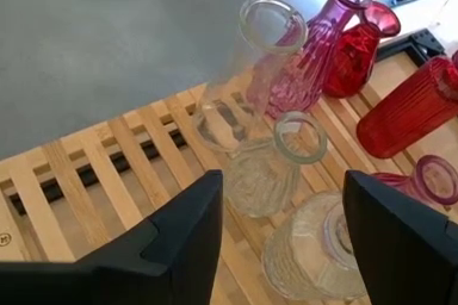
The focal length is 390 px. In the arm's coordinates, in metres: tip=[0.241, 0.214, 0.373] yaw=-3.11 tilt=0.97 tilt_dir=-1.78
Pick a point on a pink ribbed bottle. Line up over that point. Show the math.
Pink ribbed bottle: at (299, 80)
Going straight down, the gripper lands at: (167, 297)
Error right in the image ~ 0.093 m
Error up in the image ~ 0.178 m
Image right, in the arm's axes = (cos(yaw), sin(yaw)) = (cos(-3.11), sin(-3.11)) = (-1.000, -0.032)
Image up, in the arm's axes = (-sin(yaw), cos(yaw)) = (0.032, -1.000)
Move = error right * image right + error up * image up = 0.093 * (-1.000, -0.032) + 0.178 * (0.032, -1.000) = (-0.087, -0.181) m
New position = tip + move = (0.241, 0.214) + (-0.087, -0.181) = (0.154, 0.033) m
Distance to move = sqrt((-0.087)**2 + (-0.181)**2) = 0.201 m
Lined up to begin with (within 0.02 m)? 0.201 >= 0.02, so no
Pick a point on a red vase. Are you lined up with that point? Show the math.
Red vase: at (353, 60)
Going straight down, the gripper lands at: (167, 297)
Error right in the image ~ 0.154 m
Error up in the image ~ 0.217 m
Image right, in the arm's axes = (cos(yaw), sin(yaw)) = (cos(-3.11), sin(-3.11)) = (-1.000, -0.032)
Image up, in the arm's axes = (-sin(yaw), cos(yaw)) = (0.032, -1.000)
Move = error right * image right + error up * image up = 0.154 * (-1.000, -0.032) + 0.217 * (0.032, -1.000) = (-0.147, -0.222) m
New position = tip + move = (0.241, 0.214) + (-0.147, -0.222) = (0.094, -0.008) m
Distance to move = sqrt((-0.147)**2 + (-0.222)**2) = 0.266 m
Lined up (within 0.02 m)? 0.266 >= 0.02, so no
